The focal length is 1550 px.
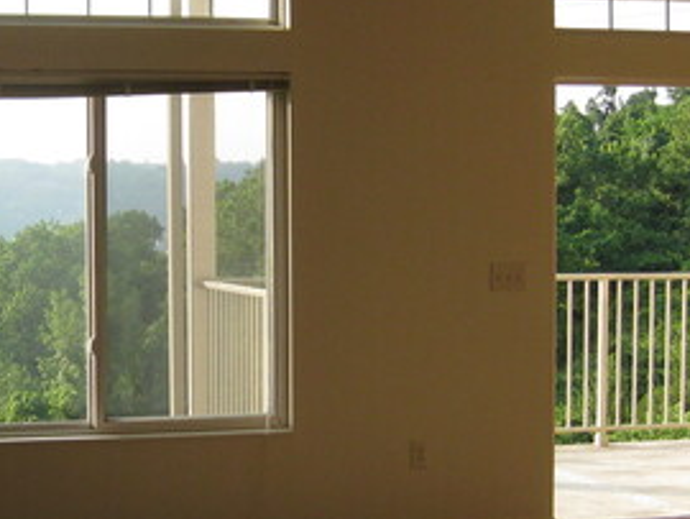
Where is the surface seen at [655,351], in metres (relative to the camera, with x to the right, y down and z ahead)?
(1.72, 0.52, 8.78)

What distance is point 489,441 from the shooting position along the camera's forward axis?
6.56 meters

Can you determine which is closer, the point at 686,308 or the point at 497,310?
the point at 497,310

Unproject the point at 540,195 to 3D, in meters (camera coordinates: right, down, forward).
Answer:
(0.82, -0.27, 6.63)

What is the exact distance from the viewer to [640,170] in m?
11.6

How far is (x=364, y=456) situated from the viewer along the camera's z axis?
6385mm

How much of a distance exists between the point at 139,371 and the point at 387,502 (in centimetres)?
117

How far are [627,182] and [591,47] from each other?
4.95 meters

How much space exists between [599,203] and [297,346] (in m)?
5.71

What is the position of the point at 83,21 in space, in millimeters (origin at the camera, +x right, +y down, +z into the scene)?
(-1036, -941, 6094)

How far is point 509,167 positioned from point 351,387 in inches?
45.2

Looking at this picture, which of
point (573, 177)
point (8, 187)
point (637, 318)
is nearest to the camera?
point (8, 187)

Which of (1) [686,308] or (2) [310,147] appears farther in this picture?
(1) [686,308]

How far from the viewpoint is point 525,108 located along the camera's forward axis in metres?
6.61

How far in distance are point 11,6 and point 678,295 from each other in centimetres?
441

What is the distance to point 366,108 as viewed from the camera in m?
6.39

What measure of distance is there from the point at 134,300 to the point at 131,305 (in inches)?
0.9

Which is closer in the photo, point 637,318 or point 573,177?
point 637,318

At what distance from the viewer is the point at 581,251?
38.0 feet

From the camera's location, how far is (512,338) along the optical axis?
6590 millimetres

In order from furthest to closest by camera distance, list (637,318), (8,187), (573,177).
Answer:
1. (573,177)
2. (637,318)
3. (8,187)

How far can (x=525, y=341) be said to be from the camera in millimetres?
6606

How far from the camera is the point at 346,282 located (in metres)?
6.36
